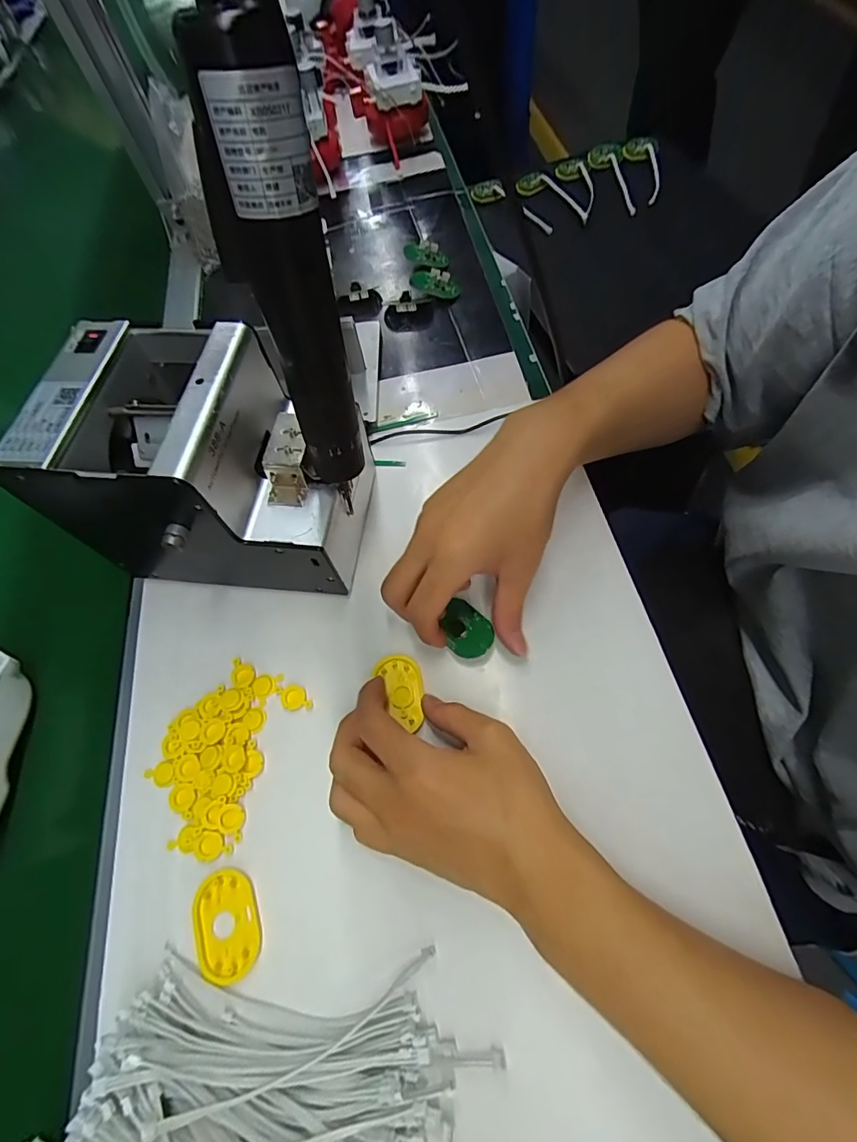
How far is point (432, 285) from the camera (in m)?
0.52
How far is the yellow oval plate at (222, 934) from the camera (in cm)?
28.2
